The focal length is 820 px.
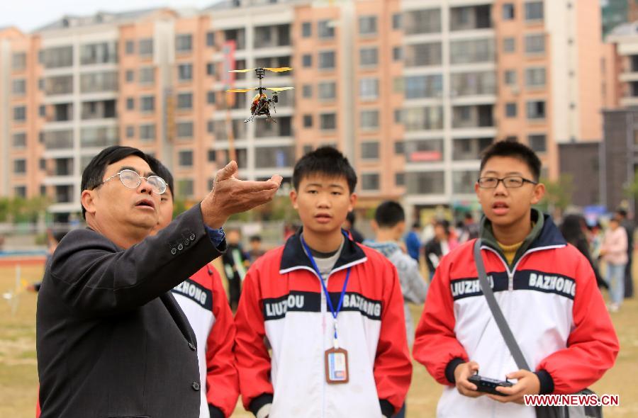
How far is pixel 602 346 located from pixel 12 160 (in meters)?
68.2

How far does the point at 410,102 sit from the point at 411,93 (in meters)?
0.59

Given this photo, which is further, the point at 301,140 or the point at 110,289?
the point at 301,140

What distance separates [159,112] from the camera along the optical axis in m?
60.2

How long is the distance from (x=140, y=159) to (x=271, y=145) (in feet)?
174

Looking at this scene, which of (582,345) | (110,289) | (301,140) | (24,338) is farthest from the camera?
(301,140)

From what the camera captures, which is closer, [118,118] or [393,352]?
[393,352]

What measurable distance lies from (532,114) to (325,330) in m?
52.5

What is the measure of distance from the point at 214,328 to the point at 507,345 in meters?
1.44

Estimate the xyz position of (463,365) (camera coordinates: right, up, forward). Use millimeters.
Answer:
(679, -736, 3854)

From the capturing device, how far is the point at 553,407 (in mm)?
3797

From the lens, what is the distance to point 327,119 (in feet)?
185

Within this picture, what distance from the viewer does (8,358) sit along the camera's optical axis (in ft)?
35.6

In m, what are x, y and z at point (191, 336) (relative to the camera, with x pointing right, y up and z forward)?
(-0.44, -0.44, 2.85)

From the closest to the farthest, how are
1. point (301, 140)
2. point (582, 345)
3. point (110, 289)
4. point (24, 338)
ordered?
1. point (110, 289)
2. point (582, 345)
3. point (24, 338)
4. point (301, 140)

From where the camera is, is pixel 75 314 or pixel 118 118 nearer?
pixel 75 314

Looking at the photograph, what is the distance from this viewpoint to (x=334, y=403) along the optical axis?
3916 mm

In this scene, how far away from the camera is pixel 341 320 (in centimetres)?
404

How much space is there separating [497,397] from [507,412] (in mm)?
203

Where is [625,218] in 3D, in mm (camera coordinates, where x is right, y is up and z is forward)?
(5995, -187, 16000)

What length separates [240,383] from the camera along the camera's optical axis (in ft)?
13.1

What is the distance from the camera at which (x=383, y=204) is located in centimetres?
720

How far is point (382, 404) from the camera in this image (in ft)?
13.0
